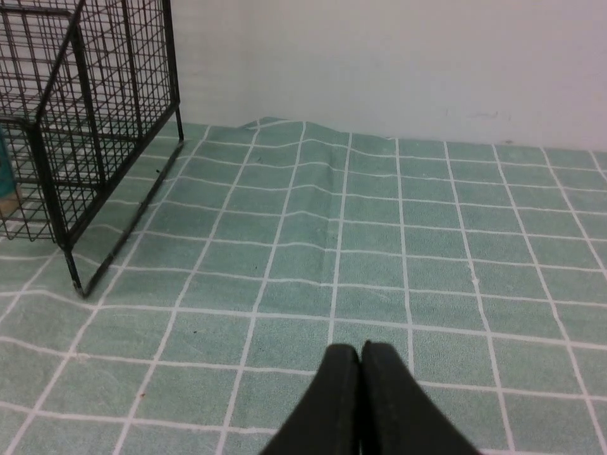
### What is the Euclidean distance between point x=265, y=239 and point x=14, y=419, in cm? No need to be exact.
~20 centimetres

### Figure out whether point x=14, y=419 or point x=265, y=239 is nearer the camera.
point x=14, y=419

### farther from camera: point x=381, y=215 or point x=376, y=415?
point x=381, y=215

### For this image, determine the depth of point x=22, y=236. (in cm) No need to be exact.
~42 centimetres

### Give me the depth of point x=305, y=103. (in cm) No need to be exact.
~57 centimetres

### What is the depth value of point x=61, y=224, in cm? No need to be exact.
~34 centimetres

